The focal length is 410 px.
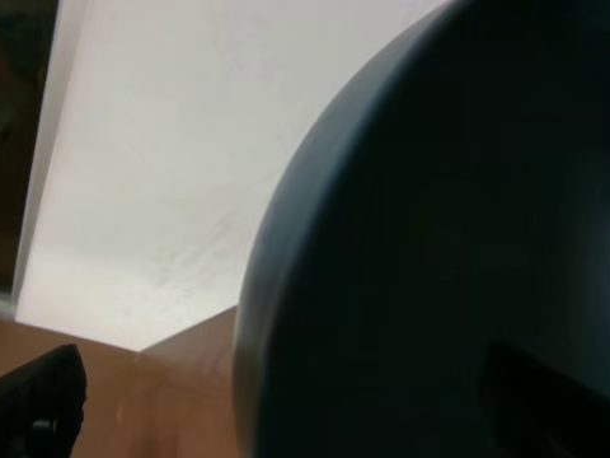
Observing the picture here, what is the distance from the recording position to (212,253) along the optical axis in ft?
1.876

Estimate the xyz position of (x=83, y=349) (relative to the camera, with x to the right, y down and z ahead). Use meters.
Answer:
(-0.638, 0.346, 1.136)

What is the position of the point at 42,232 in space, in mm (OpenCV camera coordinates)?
(-382, 5, 570)

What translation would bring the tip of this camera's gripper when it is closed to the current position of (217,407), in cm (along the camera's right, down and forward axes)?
(-13.5, 25.8, 57.0)

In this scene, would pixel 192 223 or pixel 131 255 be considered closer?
pixel 192 223

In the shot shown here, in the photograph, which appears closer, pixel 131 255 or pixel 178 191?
pixel 178 191

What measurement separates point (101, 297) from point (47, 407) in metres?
0.815

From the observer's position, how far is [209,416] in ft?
2.229

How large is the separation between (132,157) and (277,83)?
0.181 metres

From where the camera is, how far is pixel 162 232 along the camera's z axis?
0.533 m

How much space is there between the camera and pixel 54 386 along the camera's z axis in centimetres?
7.9

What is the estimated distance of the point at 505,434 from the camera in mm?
90

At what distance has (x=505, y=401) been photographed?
89 millimetres

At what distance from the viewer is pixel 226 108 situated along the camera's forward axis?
0.335m

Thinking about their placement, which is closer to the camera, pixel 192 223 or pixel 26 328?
pixel 192 223

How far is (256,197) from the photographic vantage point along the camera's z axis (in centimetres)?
44.5

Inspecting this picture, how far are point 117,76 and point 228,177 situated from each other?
141 mm

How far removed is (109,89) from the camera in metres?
0.328

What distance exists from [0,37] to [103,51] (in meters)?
1.222

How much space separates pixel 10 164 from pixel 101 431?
2.573 feet

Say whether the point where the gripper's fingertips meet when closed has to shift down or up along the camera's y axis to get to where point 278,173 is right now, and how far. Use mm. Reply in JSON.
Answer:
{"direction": "up", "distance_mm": 88}

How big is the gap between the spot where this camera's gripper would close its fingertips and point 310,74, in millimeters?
253

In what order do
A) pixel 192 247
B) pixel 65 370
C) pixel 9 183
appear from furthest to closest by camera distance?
1. pixel 9 183
2. pixel 192 247
3. pixel 65 370

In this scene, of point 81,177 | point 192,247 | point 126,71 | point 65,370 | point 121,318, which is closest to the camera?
point 65,370

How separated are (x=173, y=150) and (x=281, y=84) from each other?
0.450ft

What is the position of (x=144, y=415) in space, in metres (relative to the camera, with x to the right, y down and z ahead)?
(-0.385, 0.446, 0.958)
